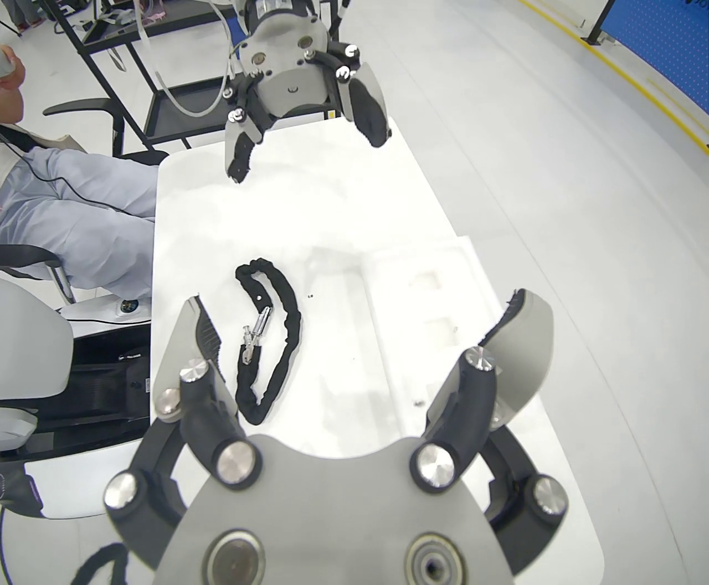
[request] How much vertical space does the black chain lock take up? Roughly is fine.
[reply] 2 cm
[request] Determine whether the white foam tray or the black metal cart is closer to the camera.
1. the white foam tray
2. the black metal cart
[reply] 1
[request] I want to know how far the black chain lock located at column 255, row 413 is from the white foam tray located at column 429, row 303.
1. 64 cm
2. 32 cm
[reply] 2
